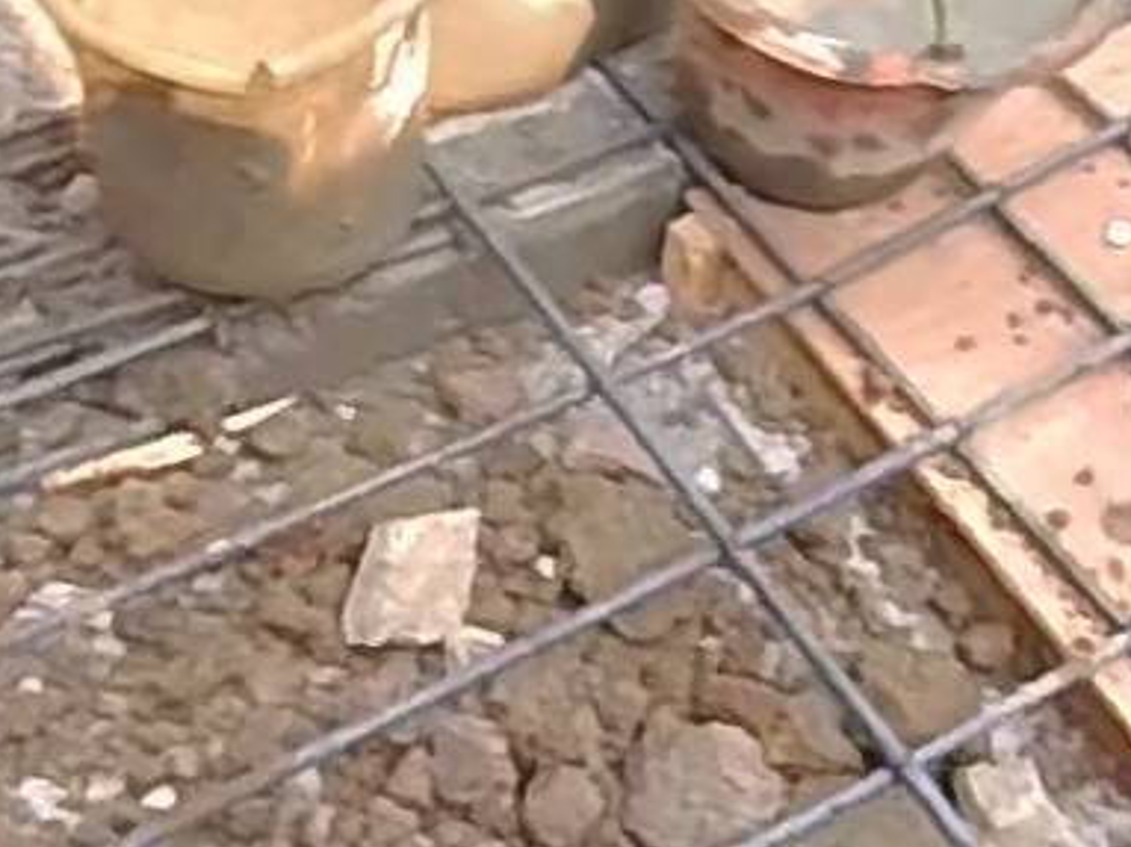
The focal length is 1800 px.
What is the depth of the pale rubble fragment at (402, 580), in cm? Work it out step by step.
Edge pixels: (413, 515), (412, 649)
Actual size: about 7.6 cm
Size in pixels = sqrt((413 - 412)^2 + (649 - 515)^2) = 134 px
Distance = focal length * actual size / size in pixels = 1800 * 7.6 / 134 = 102.1 cm
